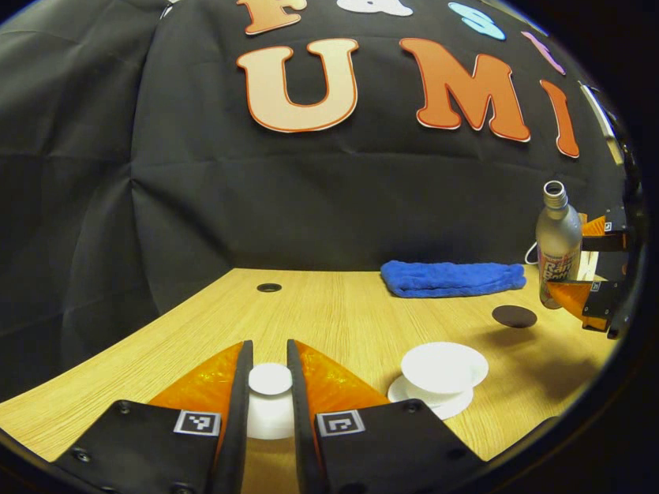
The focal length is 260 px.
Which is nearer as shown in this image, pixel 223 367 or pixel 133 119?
pixel 223 367

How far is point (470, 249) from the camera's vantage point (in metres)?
0.638

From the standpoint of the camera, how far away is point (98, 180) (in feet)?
1.277

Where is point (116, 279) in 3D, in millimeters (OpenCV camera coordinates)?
(-526, 104, 465)

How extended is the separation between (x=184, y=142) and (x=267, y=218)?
34.0 cm

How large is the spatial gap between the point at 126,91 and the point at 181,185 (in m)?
0.388

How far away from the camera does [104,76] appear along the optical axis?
303mm

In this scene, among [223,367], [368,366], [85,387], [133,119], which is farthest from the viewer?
[133,119]

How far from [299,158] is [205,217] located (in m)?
0.314

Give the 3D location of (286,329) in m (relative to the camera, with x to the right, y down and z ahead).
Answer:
(-0.063, 0.151, 0.384)

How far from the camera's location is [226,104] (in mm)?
533

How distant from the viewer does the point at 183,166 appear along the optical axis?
0.563 metres

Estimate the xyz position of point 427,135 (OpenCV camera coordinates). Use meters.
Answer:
(0.263, -0.303, 0.544)

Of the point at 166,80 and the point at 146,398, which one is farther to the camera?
the point at 166,80

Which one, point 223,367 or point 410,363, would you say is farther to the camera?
point 410,363

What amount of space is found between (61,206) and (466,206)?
3.156ft

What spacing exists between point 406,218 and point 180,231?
61.4cm

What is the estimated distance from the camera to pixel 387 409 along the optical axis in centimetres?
7.1

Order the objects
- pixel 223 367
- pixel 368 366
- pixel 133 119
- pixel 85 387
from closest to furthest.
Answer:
pixel 223 367, pixel 85 387, pixel 368 366, pixel 133 119

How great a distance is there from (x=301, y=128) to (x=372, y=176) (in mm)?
222

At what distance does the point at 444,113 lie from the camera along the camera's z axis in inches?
20.00

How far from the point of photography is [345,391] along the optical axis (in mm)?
92

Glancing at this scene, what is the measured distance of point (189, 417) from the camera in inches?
2.15
